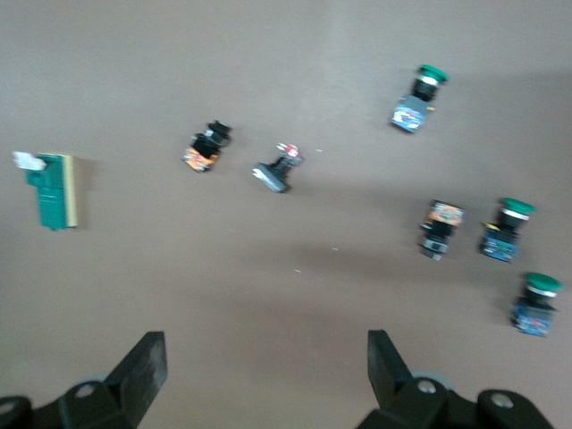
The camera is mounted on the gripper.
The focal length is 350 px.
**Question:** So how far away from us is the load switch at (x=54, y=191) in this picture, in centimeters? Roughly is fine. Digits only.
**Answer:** 55

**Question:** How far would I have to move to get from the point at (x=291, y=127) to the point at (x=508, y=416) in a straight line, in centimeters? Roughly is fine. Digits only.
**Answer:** 44

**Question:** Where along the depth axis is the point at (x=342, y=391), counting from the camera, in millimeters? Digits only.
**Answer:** 564

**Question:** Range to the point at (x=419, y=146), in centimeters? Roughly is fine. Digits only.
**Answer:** 46

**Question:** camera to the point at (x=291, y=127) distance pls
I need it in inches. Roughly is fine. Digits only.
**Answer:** 19

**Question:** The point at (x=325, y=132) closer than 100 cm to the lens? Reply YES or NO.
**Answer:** YES

